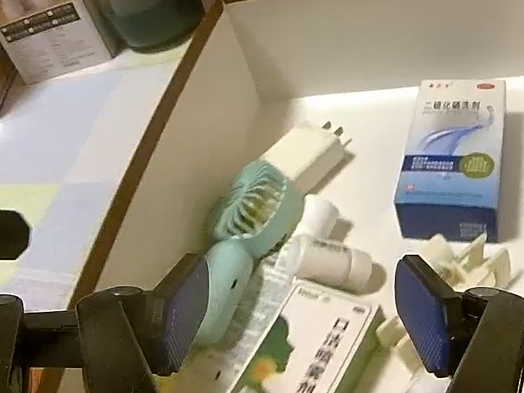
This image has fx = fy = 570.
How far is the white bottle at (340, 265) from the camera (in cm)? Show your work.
Actual size ≈ 5.8 cm
Endpoints: (282, 249), (372, 275)
Apparent size = √((372 - 282)² + (275 - 249)²) = 94 px
Depth = focal length · actual size / apparent size = 570 · 5.8 / 94 = 35.2 cm
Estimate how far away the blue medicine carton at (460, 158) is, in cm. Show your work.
Actual size ≈ 6.3 cm
Endpoints: (404, 156), (501, 161)
Apparent size = √((501 - 404)² + (161 - 156)²) = 97 px
Depth = focal length · actual size / apparent size = 570 · 6.3 / 97 = 37.0 cm
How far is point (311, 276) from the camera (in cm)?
32.7
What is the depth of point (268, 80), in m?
0.494
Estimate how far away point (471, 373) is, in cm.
7.0
